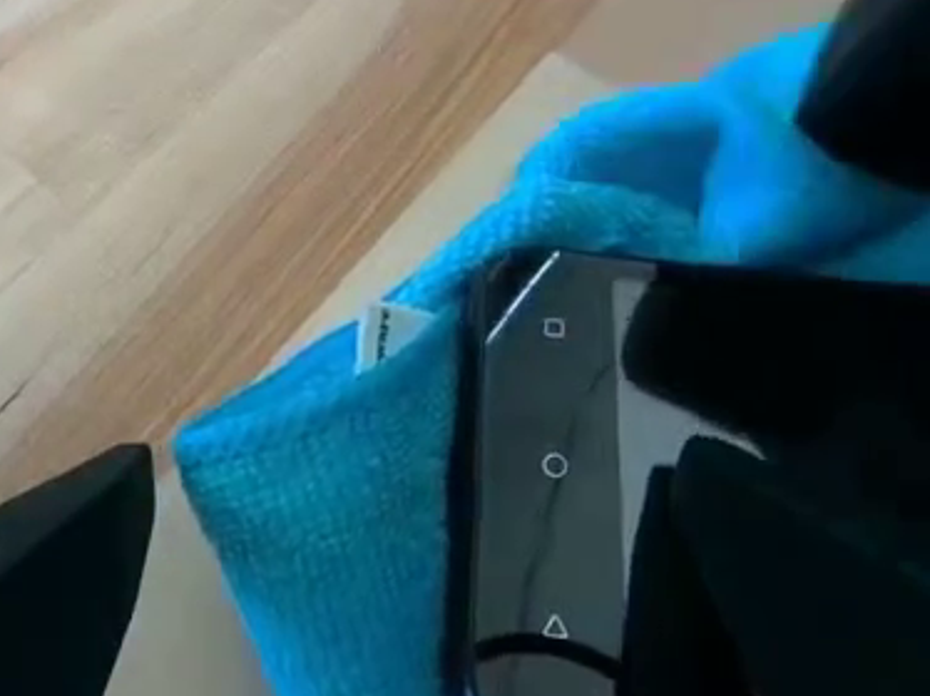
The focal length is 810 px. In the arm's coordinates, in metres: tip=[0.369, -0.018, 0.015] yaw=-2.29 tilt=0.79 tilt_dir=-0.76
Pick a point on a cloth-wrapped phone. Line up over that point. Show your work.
Cloth-wrapped phone: at (553, 505)
Spot straight below the gripper: (413, 496)
Gap right in the image ≈ 0.020 m
Gap up in the image ≈ -0.002 m
Image right, in the arm's axes = (cos(yaw), sin(yaw)) = (cos(-2.29), sin(-2.29)) = (-0.659, -0.752)
Image up, in the arm's axes = (-sin(yaw), cos(yaw)) = (0.752, -0.659)
Move = gap right × image right + gap up × image up = 0.020 × (-0.659, -0.752) + (-0.002) × (0.752, -0.659) = (-0.015, -0.014) m
Goal = tip + move = (0.369, -0.018) + (-0.015, -0.014) = (0.354, -0.032) m
Length of the move = √((-0.015)² + (-0.014)²) = 0.021 m
Lined up already (within 0.02 m)? 0.021 ≥ 0.02, so no
